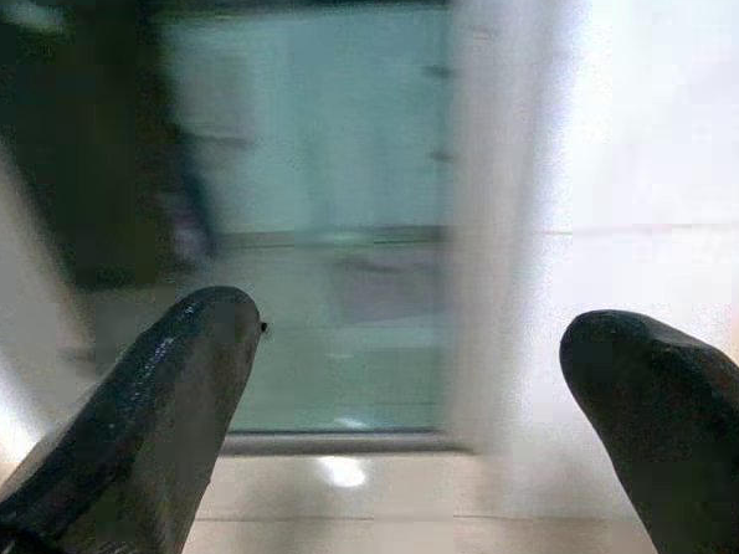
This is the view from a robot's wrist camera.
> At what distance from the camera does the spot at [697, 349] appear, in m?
~0.076 metres
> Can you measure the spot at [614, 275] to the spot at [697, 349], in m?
~0.487 metres
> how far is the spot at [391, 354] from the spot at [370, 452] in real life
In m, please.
~0.225 metres
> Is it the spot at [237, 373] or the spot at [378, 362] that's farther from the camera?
The spot at [378, 362]
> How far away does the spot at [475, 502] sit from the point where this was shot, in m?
~0.842 metres
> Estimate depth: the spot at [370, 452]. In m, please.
~0.955 metres
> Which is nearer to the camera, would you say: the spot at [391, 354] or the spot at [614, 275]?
The spot at [614, 275]
